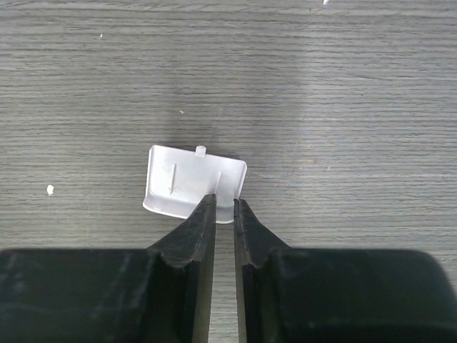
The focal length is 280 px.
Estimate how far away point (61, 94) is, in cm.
13.9
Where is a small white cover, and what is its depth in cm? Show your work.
Position in the image: (181, 175)
Endpoints: (147, 176), (241, 188)
Span in the image = sqrt((241 - 147)**2 + (188 - 176)**2) = 95 px
Real span ~ 5.0 cm
Distance from the camera = focal length * real span / span in the image = 280 * 5.0 / 95 = 14.7 cm
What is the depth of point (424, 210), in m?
0.16
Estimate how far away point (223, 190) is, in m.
0.15
